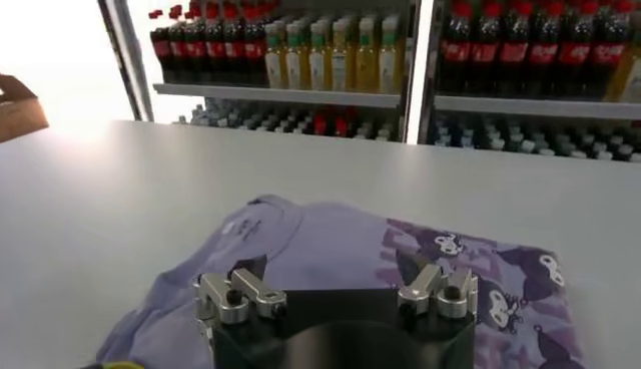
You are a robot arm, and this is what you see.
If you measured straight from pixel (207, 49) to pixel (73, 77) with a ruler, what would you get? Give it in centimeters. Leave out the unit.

160.0

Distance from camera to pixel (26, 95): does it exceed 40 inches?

yes

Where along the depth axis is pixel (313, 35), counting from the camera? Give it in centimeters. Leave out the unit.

98.9

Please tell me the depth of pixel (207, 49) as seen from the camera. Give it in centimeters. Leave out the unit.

110.2

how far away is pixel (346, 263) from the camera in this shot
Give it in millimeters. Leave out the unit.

259

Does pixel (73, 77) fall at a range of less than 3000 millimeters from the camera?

yes

